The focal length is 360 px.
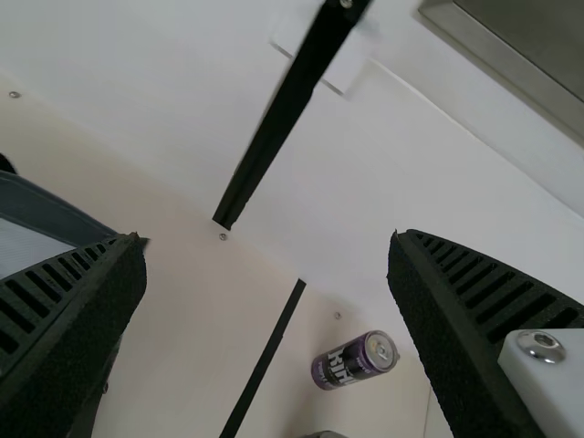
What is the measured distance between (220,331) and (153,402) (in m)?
0.132

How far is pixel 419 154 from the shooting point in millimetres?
425

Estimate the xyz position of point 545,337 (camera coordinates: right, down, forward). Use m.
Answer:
(0.045, 0.021, 0.063)

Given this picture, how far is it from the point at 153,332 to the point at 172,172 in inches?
10.43

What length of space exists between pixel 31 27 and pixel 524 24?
2.229ft

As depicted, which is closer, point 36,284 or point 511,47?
point 36,284

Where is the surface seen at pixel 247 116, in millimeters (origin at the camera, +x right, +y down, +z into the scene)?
(-61, -138, 485)

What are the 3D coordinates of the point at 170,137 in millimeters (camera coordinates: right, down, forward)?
(-194, -129, 568)

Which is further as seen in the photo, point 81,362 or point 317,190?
point 317,190

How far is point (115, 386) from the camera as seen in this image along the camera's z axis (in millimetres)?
460

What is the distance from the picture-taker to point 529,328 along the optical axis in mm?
70

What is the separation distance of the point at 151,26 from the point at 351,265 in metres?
0.449

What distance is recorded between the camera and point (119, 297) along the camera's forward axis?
9.8 centimetres

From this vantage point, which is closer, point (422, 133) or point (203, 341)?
point (422, 133)

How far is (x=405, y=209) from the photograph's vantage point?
1.588 ft

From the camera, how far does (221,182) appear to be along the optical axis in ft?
1.928

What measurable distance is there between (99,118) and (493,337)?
67.5 cm

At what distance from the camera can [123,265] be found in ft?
0.332

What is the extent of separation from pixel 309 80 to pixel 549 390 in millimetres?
404

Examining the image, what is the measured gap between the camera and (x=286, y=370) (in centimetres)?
57.1

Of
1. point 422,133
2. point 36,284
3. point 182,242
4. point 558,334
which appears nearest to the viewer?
point 558,334

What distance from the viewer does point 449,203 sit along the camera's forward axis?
1.483ft

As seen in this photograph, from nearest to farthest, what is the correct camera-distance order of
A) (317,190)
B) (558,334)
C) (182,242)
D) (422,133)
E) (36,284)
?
(558,334), (36,284), (422,133), (317,190), (182,242)
